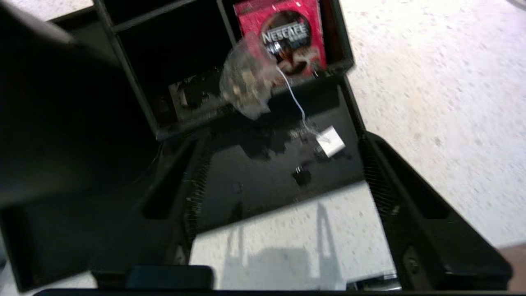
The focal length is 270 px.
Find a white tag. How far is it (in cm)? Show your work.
Pixel: (331, 143)
Endpoints: (323, 131), (337, 152)
Span in pixels = sqrt((337 - 323)^2 + (152 - 131)^2) = 25 px
Actual span ≈ 2.3 cm
Depth = focal length * actual span / span in pixels = 270 * 2.3 / 25 = 24.8 cm
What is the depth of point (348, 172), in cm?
25.6
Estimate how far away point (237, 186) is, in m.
0.258
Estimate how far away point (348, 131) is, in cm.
25.5
